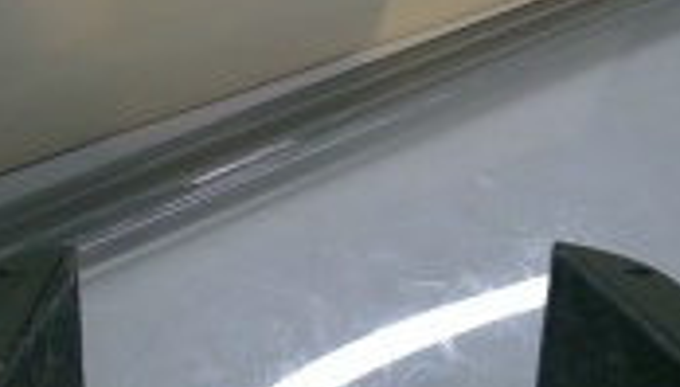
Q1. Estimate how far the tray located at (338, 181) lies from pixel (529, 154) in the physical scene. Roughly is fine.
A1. 4 centimeters

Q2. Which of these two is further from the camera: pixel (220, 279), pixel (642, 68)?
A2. pixel (642, 68)

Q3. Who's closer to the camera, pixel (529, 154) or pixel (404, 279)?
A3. pixel (404, 279)

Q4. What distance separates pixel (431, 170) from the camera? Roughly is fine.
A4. 16 centimeters

